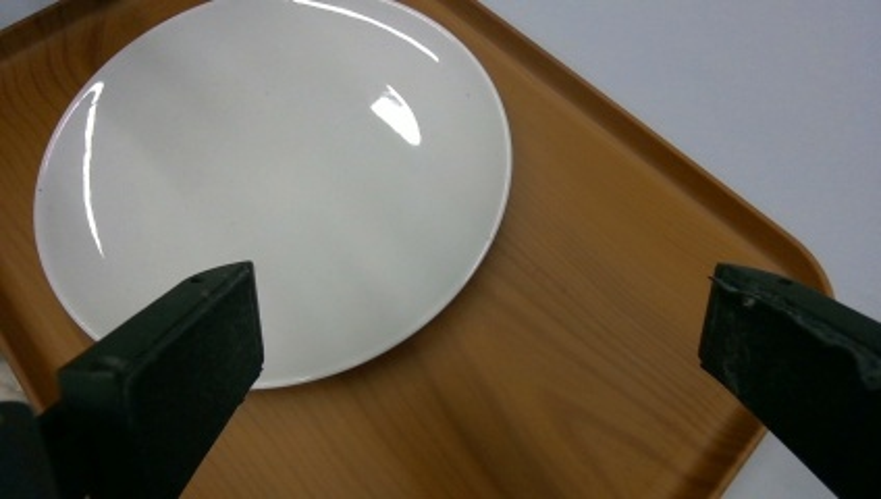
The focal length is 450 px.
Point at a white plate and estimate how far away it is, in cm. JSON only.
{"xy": [283, 140], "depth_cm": 21.9}
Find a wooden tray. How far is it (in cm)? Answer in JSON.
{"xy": [545, 398], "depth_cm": 17.4}
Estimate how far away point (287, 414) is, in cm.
17.1
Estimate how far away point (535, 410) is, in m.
0.17
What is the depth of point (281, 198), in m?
0.21
